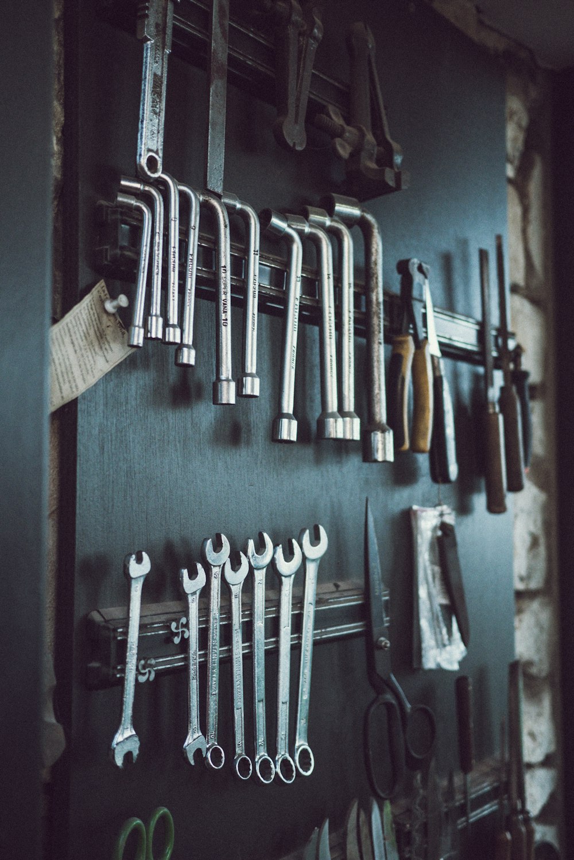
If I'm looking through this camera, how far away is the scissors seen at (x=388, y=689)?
Approx. 99.6 cm.
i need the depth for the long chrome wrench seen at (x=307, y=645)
Approx. 91.8 cm.
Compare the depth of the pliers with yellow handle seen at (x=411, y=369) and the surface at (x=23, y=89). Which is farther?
The pliers with yellow handle seen at (x=411, y=369).
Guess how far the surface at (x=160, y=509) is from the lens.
Approx. 87.4 cm.
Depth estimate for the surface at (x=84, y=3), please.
Approx. 84.5 cm.
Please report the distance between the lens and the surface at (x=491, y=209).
Approx. 122.2 cm.
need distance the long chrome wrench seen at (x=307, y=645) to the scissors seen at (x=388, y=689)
Approx. 11.5 cm.
